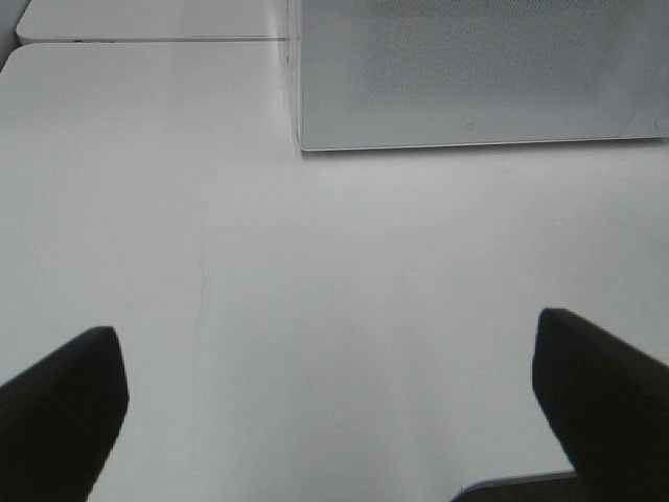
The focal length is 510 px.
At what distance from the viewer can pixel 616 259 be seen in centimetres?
48.3

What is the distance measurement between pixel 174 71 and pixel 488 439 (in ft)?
1.783

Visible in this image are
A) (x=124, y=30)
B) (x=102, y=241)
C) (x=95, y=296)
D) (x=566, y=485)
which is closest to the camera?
(x=566, y=485)

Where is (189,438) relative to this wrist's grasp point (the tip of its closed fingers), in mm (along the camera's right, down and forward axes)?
(-99, 115, 241)

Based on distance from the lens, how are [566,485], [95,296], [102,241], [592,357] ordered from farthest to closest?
[102,241] > [95,296] > [566,485] > [592,357]

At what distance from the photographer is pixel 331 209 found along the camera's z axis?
509 mm

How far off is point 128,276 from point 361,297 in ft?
0.662

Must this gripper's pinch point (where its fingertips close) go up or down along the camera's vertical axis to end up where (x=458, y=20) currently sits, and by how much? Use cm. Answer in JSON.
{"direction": "up", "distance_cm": 21.1}

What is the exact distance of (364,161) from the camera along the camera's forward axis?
1.827ft

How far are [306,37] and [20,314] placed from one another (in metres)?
0.327

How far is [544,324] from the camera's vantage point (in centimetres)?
11.8

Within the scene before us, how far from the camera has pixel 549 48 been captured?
1.580 ft

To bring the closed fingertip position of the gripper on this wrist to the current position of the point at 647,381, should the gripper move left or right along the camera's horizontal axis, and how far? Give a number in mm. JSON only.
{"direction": "right", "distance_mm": 52}

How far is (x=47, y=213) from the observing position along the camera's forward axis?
49.0cm

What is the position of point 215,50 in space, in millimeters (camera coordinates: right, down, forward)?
(-154, -235, 686)

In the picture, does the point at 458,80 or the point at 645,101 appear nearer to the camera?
the point at 458,80

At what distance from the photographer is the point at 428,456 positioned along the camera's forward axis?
1.187ft

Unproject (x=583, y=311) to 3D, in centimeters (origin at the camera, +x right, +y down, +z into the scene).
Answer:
(21.5, 7.1, 44.5)

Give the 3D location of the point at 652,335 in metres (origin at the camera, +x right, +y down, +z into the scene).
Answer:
(0.267, 0.089, 0.434)

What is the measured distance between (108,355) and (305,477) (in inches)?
10.88

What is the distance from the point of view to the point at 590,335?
103 mm

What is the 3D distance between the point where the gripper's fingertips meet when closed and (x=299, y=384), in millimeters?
284

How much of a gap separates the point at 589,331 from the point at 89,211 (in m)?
0.481

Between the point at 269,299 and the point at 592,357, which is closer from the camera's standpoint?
the point at 592,357

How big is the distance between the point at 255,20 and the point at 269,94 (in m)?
0.178

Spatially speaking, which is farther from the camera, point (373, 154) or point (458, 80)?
point (373, 154)

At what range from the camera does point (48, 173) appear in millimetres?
525
